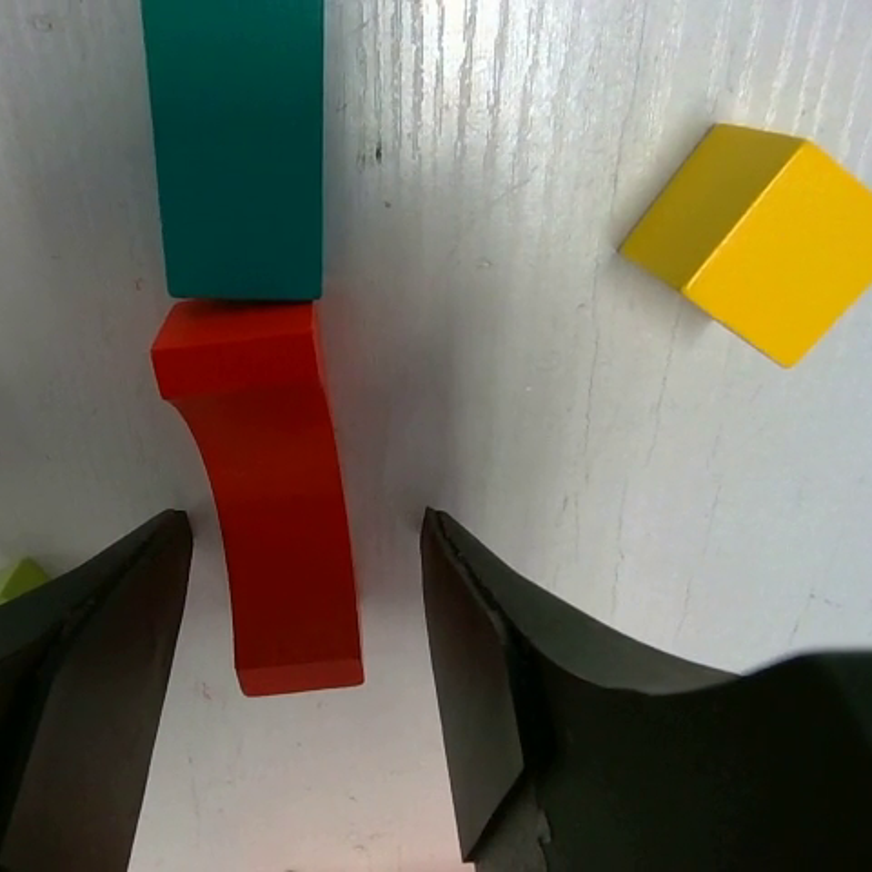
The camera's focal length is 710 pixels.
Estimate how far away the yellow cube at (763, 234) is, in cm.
11.0
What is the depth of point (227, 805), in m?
0.20
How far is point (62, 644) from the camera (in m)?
0.08
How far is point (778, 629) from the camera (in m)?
0.17
